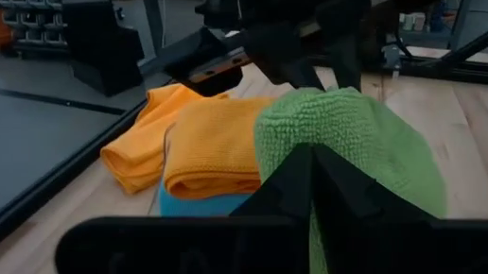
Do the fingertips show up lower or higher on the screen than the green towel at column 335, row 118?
lower
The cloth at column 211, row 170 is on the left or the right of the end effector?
left
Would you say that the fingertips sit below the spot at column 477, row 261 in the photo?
no
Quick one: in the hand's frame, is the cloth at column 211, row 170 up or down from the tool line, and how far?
down by 7.4 cm
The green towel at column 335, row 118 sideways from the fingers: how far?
right by 0.7 cm
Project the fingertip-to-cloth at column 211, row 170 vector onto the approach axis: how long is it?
11.5 cm
